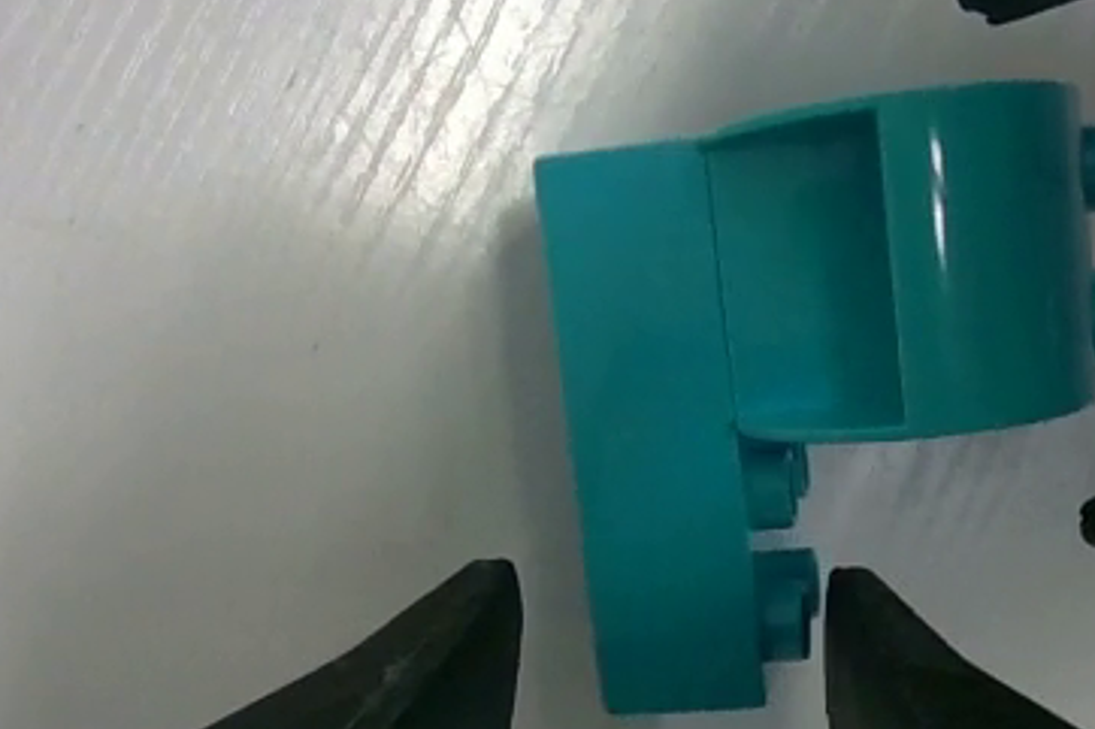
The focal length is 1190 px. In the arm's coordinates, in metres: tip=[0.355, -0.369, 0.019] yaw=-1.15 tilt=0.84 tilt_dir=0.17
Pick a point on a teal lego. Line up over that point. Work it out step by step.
Teal lego: at (857, 267)
Spot straight below the gripper: (666, 587)
Error right in the image ≈ 0.011 m
Error up in the image ≈ 0.038 m
Image right, in the arm's axes = (cos(yaw), sin(yaw)) = (cos(-1.15), sin(-1.15)) = (0.408, -0.913)
Image up, in the arm's axes = (-sin(yaw), cos(yaw)) = (0.913, 0.408)
Move = error right × image right + error up × image up = 0.011 × (0.408, -0.913) + 0.038 × (0.913, 0.408) = (0.039, 0.005) m
New position = tip + move = (0.355, -0.369) + (0.039, 0.005) = (0.394, -0.364) m
Distance to move = √(0.039² + 0.005²) = 0.039 m
Lined up before moving (within 0.02 m)? 0.039 ≥ 0.02, so no
